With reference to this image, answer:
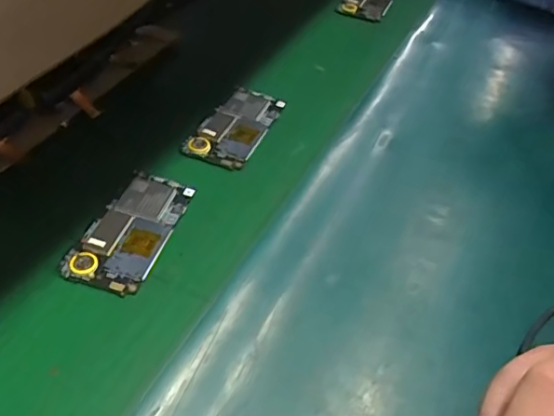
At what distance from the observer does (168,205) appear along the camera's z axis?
1.499ft

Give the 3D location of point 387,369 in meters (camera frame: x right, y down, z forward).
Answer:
(0.075, 0.110, 0.366)

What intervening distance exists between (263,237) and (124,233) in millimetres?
113

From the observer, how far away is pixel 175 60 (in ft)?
2.445

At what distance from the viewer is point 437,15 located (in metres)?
0.758

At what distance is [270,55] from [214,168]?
297mm

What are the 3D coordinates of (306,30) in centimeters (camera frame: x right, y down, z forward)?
(3.9, -23.7, 74.2)

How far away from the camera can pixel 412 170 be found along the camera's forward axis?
1.689 feet

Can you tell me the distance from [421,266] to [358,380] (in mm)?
124

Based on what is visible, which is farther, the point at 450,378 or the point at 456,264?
the point at 456,264

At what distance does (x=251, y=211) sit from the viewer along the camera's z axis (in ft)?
1.540

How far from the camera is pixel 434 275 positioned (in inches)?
17.23

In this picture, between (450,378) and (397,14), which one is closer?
(450,378)

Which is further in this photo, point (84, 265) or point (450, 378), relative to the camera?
point (84, 265)

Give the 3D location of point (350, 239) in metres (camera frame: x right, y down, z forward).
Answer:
(0.060, 0.027, 0.448)

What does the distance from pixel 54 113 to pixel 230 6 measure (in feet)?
1.090

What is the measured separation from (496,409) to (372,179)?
11.77 inches

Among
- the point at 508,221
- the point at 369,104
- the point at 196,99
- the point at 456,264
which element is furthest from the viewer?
the point at 196,99

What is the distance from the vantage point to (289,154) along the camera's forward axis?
1.744 ft

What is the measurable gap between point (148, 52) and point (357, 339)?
0.414 meters

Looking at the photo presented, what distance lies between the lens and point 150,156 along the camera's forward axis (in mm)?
793

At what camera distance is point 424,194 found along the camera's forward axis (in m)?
0.496

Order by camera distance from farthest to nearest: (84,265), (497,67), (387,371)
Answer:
(497,67)
(84,265)
(387,371)
